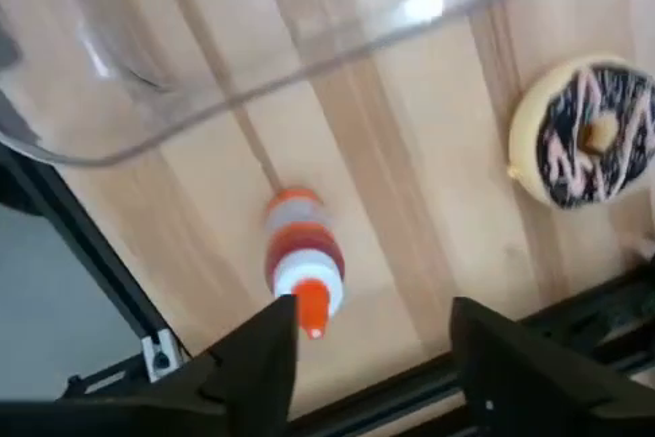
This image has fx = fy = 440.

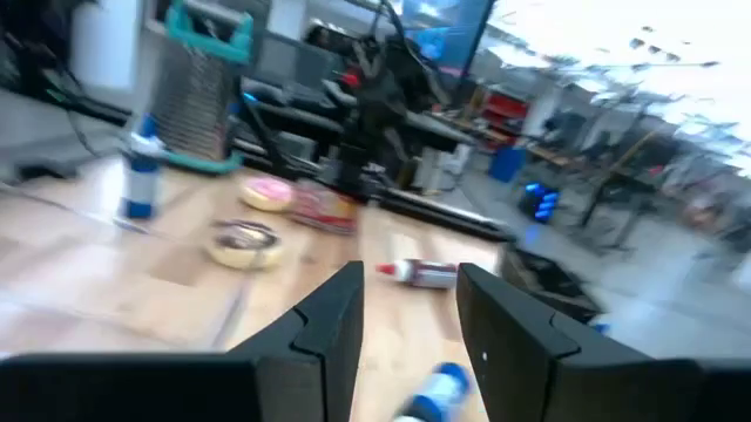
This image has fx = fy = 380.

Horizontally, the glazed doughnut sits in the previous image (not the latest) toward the right.
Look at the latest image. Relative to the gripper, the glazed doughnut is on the left.
